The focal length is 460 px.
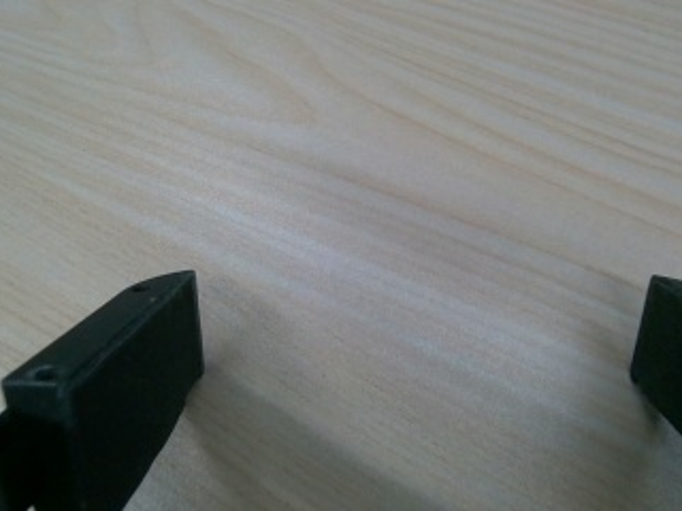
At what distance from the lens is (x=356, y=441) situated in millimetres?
92

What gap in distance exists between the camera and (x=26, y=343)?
10.6 cm

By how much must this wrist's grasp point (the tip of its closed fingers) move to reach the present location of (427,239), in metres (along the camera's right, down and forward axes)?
(0.005, -0.010, 0.000)

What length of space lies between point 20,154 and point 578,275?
0.489 feet

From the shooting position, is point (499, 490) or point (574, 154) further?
point (574, 154)

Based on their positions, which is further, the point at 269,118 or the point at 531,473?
the point at 269,118

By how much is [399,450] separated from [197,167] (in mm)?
87

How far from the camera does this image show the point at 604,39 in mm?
141

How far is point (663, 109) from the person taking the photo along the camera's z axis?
127 millimetres

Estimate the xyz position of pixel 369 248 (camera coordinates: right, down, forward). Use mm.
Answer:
(7, -2, 112)

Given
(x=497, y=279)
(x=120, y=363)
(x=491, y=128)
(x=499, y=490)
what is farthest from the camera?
(x=491, y=128)

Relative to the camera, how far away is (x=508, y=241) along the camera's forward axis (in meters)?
0.110

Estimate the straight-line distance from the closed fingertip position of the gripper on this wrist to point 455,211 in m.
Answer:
0.022

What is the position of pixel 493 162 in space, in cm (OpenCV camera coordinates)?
(4.1, -2.5, 12.2)

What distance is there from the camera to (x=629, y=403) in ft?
0.299

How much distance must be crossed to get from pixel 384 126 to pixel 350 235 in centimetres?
3.6

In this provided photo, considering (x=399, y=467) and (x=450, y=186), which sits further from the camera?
(x=450, y=186)

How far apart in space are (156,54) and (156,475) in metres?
0.121

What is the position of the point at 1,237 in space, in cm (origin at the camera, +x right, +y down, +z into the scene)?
(-8.4, -0.4, 11.9)

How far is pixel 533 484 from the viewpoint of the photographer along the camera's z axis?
8.6 centimetres

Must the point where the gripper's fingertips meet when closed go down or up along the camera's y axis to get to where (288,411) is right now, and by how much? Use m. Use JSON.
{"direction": "down", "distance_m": 0.026}

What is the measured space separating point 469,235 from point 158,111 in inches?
3.72

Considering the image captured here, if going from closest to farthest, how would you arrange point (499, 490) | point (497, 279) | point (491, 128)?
point (499, 490)
point (497, 279)
point (491, 128)

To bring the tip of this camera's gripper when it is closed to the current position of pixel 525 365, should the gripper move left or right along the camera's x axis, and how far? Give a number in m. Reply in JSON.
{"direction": "right", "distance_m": 0.023}

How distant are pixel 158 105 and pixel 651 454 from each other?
0.489 ft

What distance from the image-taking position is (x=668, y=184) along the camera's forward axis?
0.115 meters

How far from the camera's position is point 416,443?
0.091 metres
